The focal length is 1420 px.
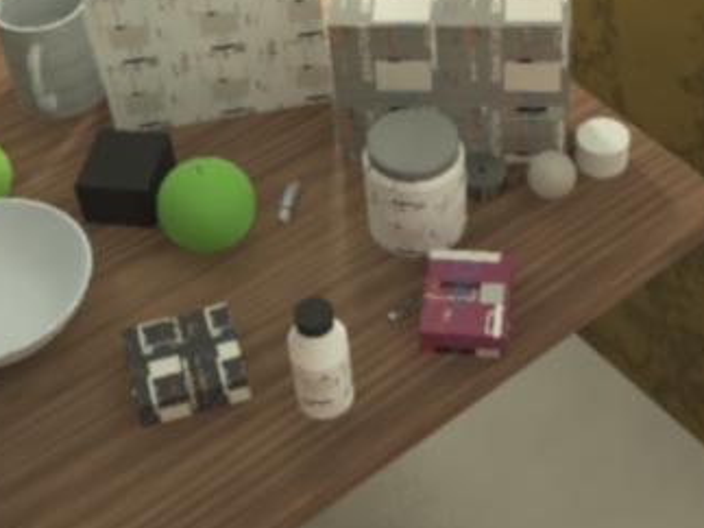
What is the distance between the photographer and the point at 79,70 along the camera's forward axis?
4.522ft

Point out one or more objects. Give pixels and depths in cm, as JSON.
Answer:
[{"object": "jar", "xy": [415, 182], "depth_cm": 118.2}, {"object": "box", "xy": [454, 62], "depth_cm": 123.5}]

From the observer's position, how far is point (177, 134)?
1383 mm

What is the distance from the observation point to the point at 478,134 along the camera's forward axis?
129.9 centimetres

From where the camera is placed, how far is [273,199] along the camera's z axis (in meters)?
1.316

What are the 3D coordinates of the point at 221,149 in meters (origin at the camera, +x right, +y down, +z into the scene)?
(-0.124, -0.110, 1.365)

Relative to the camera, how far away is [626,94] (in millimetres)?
1752

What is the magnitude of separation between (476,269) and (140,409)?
0.972 ft

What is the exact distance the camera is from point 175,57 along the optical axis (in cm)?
132.7

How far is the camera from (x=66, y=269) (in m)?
1.249

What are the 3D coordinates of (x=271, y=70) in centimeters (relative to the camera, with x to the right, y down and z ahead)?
(-7.7, -18.5, 135.8)

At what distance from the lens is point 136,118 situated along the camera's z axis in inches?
54.14
